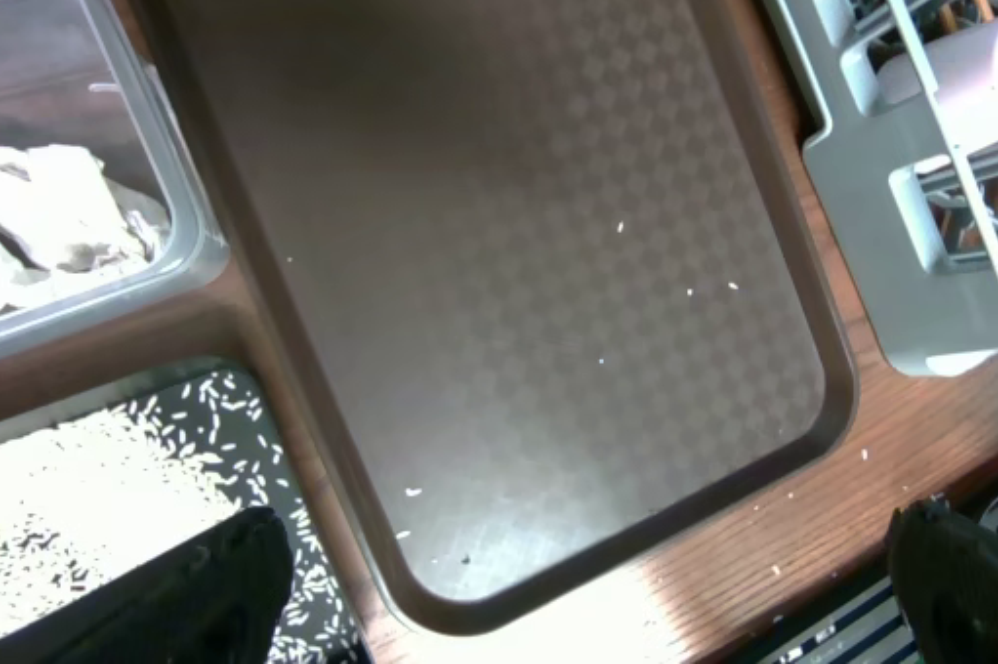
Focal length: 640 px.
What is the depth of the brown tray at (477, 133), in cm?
36.3
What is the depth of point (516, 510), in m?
0.345
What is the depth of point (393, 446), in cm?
32.9
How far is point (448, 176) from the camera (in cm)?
34.2
